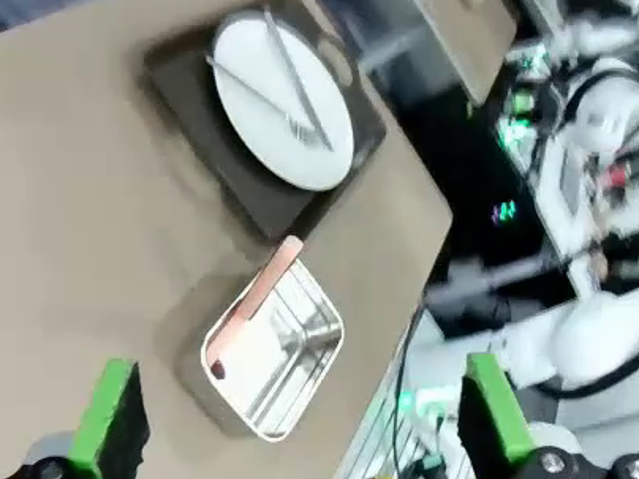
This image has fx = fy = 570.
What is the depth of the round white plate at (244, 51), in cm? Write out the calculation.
Real size ≈ 26.6 cm
Edges: (239, 14), (326, 188)
Apparent size = sqrt((326 - 239)^2 + (188 - 14)^2) = 195 px
Distance = focal length * real size / apparent size = 570 * 26.6 / 195 = 77.8 cm
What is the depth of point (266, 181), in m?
0.708
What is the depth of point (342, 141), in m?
0.832
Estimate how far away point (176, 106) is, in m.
0.627
